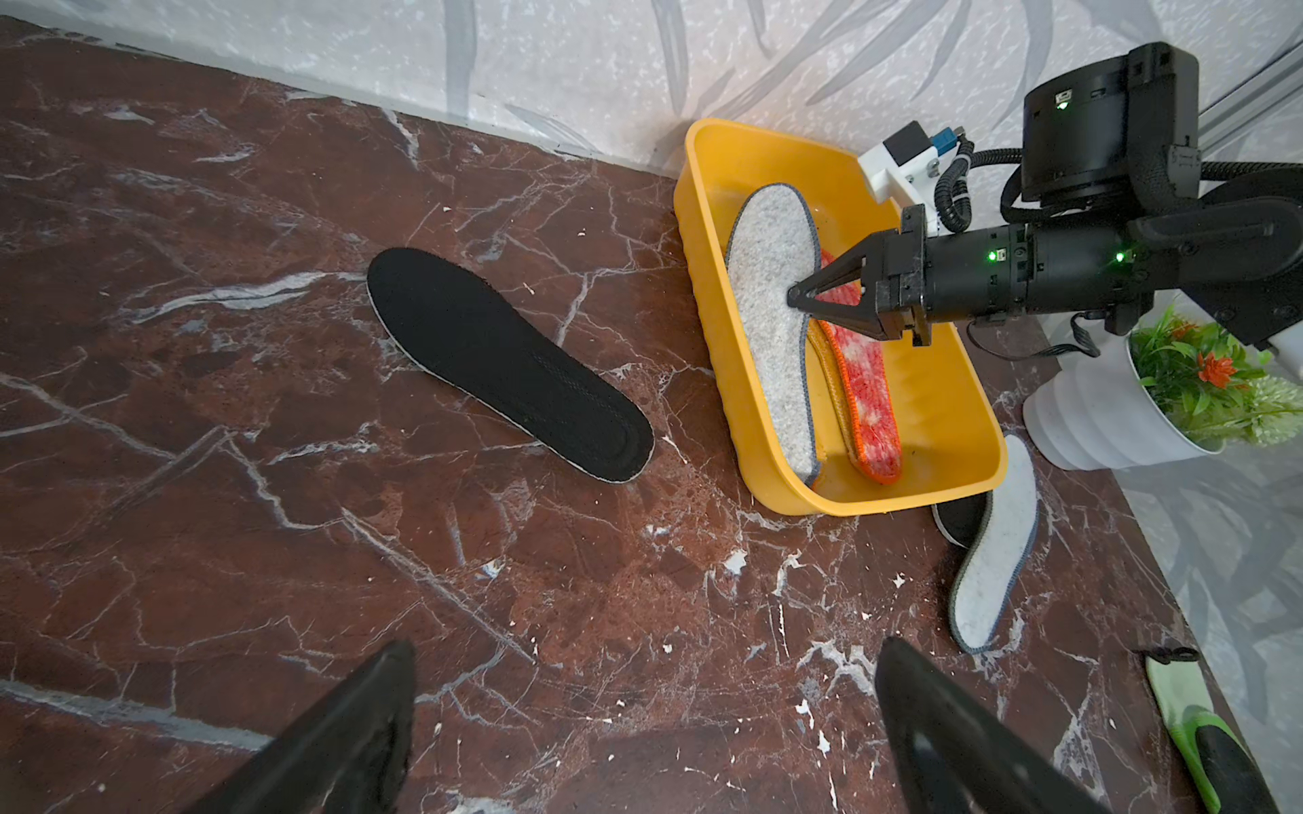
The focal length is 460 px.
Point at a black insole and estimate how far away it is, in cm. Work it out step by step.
Position in the image: (507, 363)
Endpoints: (369, 265), (649, 460)
Size in the image = sqrt((649 - 369)**2 + (460 - 265)**2) = 341 px
Actual size ~ 23.7 cm
Depth = focal length * actual size / size in the image = 460 * 23.7 / 341 = 32.0 cm
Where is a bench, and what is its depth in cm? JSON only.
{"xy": [282, 528], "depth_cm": 25.3}
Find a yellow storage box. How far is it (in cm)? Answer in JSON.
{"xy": [930, 409], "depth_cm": 44.6}
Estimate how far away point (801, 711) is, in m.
0.315
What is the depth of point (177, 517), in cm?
23.9
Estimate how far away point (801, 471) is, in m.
0.354
